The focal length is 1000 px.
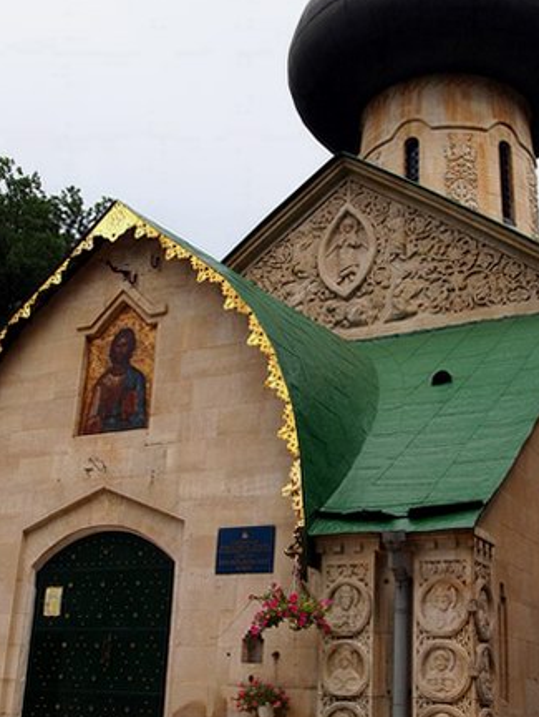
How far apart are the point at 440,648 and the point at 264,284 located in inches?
293

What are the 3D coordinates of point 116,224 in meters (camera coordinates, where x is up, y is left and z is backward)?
(1.46, 1.67, -10.98)

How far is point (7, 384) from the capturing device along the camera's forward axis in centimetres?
1160

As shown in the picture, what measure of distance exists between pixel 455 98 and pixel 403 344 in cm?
515

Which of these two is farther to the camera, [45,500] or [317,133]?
[317,133]

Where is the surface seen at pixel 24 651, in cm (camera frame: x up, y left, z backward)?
(-299, 251, -1027)

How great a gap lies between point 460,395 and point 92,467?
3869 millimetres

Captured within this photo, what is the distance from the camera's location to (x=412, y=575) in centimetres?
765

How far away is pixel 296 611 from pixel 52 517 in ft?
12.1

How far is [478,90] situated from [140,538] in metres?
9.22

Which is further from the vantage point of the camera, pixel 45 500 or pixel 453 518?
pixel 45 500

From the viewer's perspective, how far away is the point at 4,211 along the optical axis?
78.2ft

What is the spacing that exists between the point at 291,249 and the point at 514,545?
21.3 feet

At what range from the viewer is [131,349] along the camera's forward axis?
10.9 meters

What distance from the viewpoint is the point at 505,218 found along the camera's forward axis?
50.5ft

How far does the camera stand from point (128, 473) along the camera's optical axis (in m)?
10.2

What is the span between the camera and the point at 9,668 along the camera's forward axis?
33.5ft

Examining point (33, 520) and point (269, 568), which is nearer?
point (269, 568)

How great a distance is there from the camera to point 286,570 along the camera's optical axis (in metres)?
8.68

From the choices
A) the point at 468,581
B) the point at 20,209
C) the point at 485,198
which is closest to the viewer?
the point at 468,581

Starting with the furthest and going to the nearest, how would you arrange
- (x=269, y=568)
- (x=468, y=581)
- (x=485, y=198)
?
(x=485, y=198), (x=269, y=568), (x=468, y=581)

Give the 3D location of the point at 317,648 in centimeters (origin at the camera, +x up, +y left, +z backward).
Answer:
(-236, -39, -814)

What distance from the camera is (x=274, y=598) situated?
8.06m
